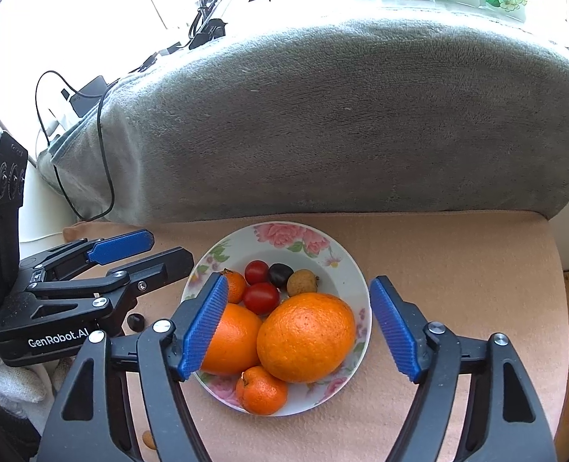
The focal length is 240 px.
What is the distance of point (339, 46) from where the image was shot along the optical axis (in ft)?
0.301

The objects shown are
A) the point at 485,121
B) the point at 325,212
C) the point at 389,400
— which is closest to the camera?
the point at 485,121

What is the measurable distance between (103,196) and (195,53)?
0.866 feet

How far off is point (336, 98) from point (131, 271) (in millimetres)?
141

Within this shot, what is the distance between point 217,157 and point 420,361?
0.174 metres

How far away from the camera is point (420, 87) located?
0.322 ft

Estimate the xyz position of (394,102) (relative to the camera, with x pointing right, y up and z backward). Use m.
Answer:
(0.060, 0.071, -0.111)

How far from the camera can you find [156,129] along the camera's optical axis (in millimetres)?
150

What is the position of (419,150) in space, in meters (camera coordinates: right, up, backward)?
(0.090, 0.053, -0.138)

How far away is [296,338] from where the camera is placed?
128mm

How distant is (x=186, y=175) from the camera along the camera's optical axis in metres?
0.188

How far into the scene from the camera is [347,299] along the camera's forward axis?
18.3 cm

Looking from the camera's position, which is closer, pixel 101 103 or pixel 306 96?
pixel 306 96

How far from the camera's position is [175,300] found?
0.843 feet

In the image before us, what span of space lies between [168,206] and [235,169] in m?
0.101

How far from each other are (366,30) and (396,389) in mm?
242

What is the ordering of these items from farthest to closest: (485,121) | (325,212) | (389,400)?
(325,212) > (389,400) > (485,121)

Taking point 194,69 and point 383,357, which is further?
point 383,357

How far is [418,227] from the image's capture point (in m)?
0.202

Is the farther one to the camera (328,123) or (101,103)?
(101,103)

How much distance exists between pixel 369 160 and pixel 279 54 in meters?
0.093

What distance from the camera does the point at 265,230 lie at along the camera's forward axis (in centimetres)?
23.1

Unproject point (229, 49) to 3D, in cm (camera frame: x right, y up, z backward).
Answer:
(-3.3, 10.3, -10.9)
